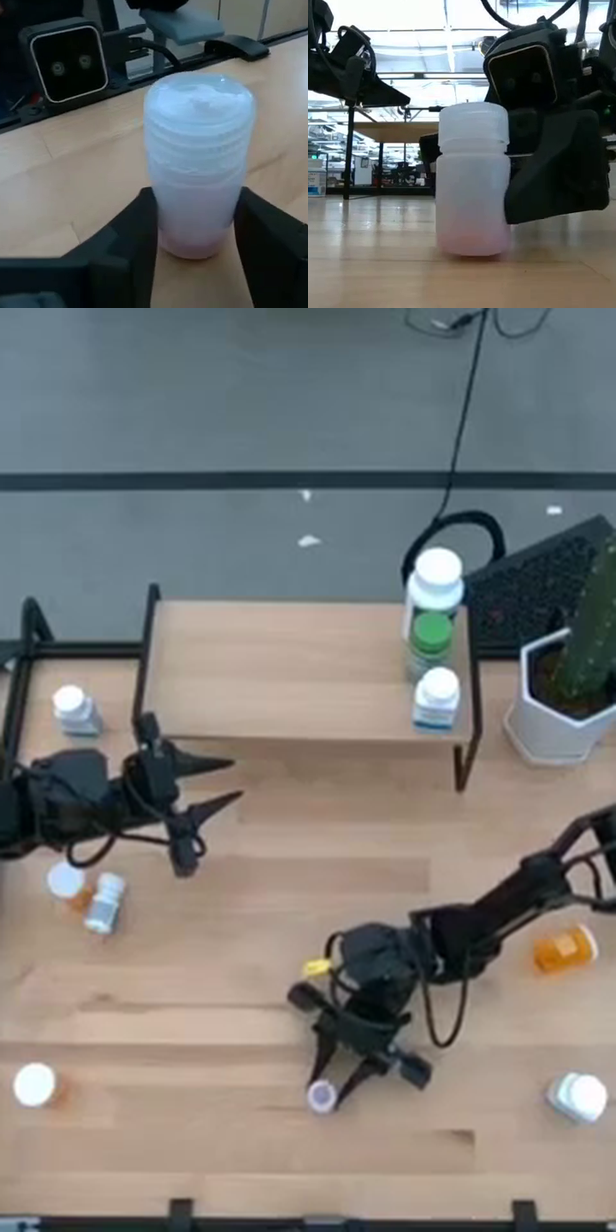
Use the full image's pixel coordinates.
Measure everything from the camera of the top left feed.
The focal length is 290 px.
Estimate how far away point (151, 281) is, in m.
0.087
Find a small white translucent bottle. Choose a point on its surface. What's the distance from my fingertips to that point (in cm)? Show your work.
Where the fingertips would meet: pixel (194, 199), depth: about 10.9 cm
Small white translucent bottle: pixel (197, 166), depth: about 8.2 cm
Ahead = object depth - fingertip depth = 8.2 - 10.9 = -2.7 cm
Right of the fingertips: about -0.2 cm
Down from the fingertips: about -1.4 cm
Straight-line distance = sqrt(ahead^2 + right^2 + down^2) = sqrt((-2.7)^2 + (-0.2)^2 + (-1.4)^2) = 3.0 cm
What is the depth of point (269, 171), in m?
0.148
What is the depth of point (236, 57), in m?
0.264
